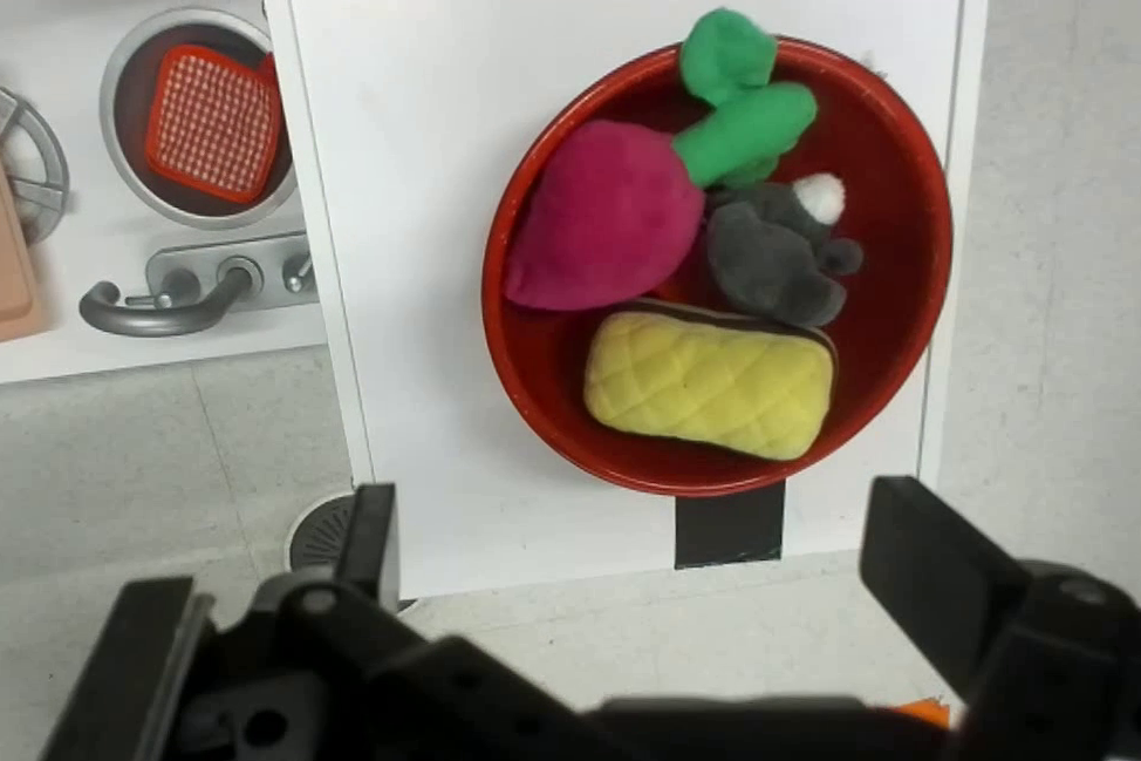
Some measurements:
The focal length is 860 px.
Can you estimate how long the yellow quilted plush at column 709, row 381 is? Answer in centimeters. Best guess, 8.3 centimeters.
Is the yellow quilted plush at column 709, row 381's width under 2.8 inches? Yes
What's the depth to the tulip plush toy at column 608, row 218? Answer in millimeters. The camera is 276 millimeters from the tulip plush toy at column 608, row 218.
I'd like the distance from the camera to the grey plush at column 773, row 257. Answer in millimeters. Depth: 289 millimeters.
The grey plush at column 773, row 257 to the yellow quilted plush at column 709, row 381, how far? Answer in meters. Around 0.047 meters, point to point.
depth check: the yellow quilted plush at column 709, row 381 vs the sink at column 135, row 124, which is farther The sink is the more distant one.
